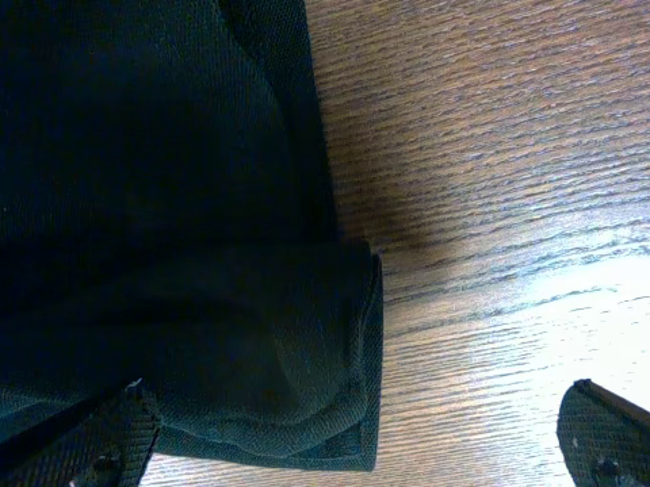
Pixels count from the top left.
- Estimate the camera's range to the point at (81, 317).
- That's 0.139 m.
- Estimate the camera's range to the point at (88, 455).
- That's 0.077 m.
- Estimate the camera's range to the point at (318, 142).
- That's 0.124 m.
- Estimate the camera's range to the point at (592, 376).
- That's 0.130 m.
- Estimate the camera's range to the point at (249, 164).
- That's 0.125 m.
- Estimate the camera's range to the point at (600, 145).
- That's 0.114 m.
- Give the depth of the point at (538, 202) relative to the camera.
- I'd say 0.120 m.
